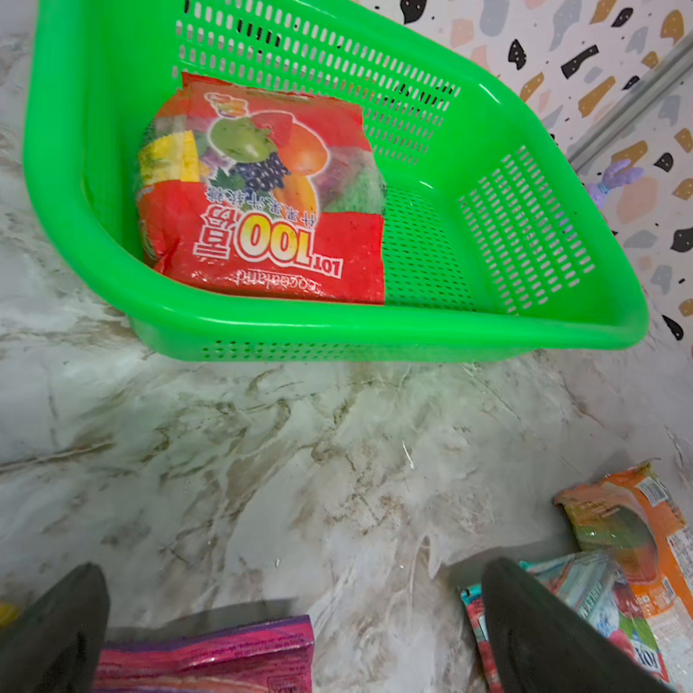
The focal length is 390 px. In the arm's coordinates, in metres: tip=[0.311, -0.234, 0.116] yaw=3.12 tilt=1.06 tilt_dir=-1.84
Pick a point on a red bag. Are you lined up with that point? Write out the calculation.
Red bag: at (263, 186)
Going straight down, the gripper lands at: (202, 594)
Error right in the picture ≈ -0.004 m
Error up in the picture ≈ 0.178 m
Picture right, in the arm's axes = (cos(yaw), sin(yaw)) = (cos(3.12), sin(3.12)) = (-1.000, 0.022)
Picture up, in the arm's axes = (-sin(yaw), cos(yaw)) = (-0.022, -1.000)
Move = error right × picture right + error up × picture up = -0.004 × (-1.000, 0.022) + 0.178 × (-0.022, -1.000) = (0.000, -0.178) m
Target = tip + move = (0.311, -0.234) + (0.000, -0.178) = (0.311, -0.412) m
Distance to move = √(0.000² + (-0.178)²) = 0.178 m
Lined up (within 0.02 m)? 0.178 ≥ 0.02, so no
